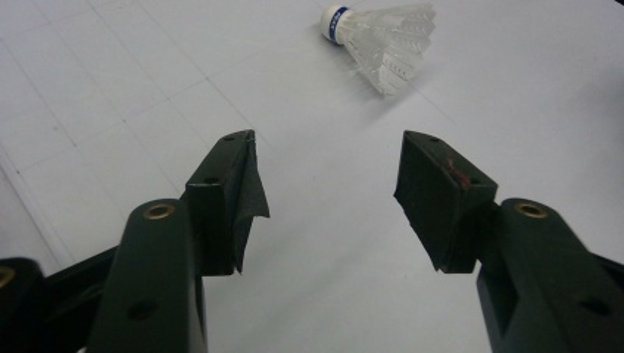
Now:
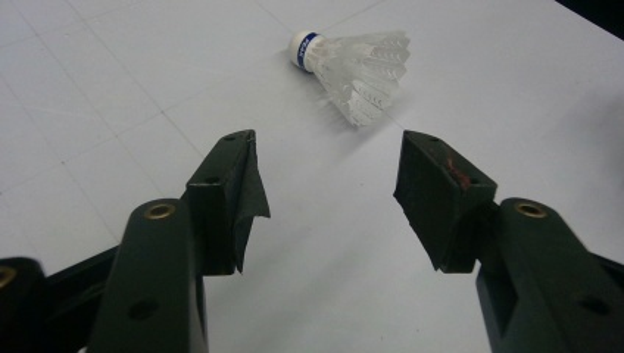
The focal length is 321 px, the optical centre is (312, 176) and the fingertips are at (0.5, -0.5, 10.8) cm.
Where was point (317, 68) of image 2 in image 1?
[347, 40]
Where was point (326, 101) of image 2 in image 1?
[355, 72]
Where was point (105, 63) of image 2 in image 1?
[154, 34]
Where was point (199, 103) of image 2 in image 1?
[239, 72]
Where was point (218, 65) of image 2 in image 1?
[255, 37]
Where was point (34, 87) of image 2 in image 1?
[94, 54]
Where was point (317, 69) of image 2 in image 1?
[347, 41]
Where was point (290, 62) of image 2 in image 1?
[322, 35]
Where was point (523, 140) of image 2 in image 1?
[539, 112]
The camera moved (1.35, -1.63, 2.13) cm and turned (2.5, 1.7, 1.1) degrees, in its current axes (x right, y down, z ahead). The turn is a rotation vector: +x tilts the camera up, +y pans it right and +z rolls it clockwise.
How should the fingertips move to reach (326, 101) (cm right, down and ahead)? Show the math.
In image 1: (355, 72)
Lens distortion: small
Corrected for the turn = (355, 72) rotated by (-2.5, -1.7, -1.1) degrees = (343, 87)
Disparity in x = 343 - 326 = 17 px
Pixels from centre = 343 - 312 = 31 px
Depth = (focal length * move right - pixels from centre * move ahead) / disparity = (321 * 1.35 - 31 * 2.13) / 17 = (433.35 - 66.03) / 17 = 367.32 / 17 = 21.6 cm
Right of the camera = (x - centre x) * depth / focal length = (326 - 312) * 21.6 / 321 = 0.9 cm
Down from the camera = (y - centre y) * depth / focal length = (101 - 176) * 21.6 / 321 = -5.0 cm
From the fingertips = (right, down, depth) - fingertips = (0.9, -5.0, 21.6) - (0.5, -0.5, 10.8) = (0.4, -4.5, 10.8) cm
Between the fingers? no
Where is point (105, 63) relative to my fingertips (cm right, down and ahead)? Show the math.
In image 1: (154, 34)
Lens distortion: small
Corrected for the turn = (154, 34) rotated by (-2.5, -1.7, -1.1) degrees = (142, 52)
Disparity in x = 142 - 105 = 37 px
Pixels from centre = 142 - 312 = -170 px
Depth = (focal length * move right - pixels from centre * move ahead) / disparity = (321 * 1.35 - (-170) * 2.13) / 37 = (433.35 - (-362.1)) / 37 = 795.45 / 37 = 21.5 cm
Right of the camera ~ -14.1 cm
Down from the camera ~ -7.7 cm
From the fingertips = (right, down, depth) - fingertips = (-14.1, -7.7, 21.5) - (0.5, -0.5, 10.8) = (-14.6, -7.2, 10.7) cm
Between the fingers? no
